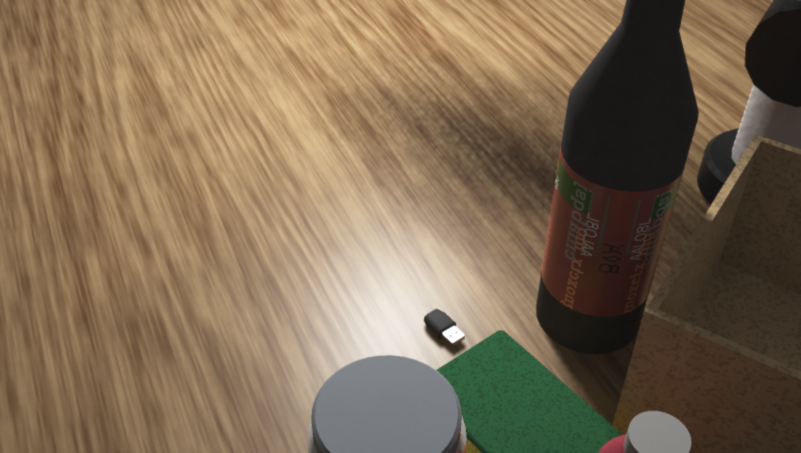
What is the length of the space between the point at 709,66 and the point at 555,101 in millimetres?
180

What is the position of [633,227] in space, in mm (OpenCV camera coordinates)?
(143, 1, 529)

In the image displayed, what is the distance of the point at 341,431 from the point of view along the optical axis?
418 mm

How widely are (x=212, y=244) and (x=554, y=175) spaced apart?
0.988ft

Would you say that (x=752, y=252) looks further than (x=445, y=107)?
No

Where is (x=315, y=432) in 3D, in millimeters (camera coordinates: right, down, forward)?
(-42, 100, 419)

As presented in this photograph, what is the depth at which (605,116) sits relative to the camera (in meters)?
0.488

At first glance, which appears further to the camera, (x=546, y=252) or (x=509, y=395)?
(x=546, y=252)

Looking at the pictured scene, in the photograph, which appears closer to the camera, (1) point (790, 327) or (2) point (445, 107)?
(1) point (790, 327)

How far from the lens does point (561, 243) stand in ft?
1.848

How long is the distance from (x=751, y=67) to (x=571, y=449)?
0.320 metres

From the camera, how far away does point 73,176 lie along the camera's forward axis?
0.758m

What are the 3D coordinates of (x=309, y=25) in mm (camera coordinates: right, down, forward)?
(-101, -223, 955)

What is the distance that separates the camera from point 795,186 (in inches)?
23.64

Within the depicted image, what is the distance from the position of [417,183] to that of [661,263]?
214 millimetres

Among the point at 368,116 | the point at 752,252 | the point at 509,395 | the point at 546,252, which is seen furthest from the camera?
the point at 368,116

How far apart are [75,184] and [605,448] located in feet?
1.686

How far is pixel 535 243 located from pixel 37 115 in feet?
1.607

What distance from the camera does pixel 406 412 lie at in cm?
42.7

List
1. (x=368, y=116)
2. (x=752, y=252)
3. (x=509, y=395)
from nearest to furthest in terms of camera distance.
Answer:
(x=509, y=395), (x=752, y=252), (x=368, y=116)

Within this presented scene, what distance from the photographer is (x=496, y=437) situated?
51.7 centimetres

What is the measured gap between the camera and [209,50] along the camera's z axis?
915 mm

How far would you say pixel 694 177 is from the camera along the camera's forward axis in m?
0.756
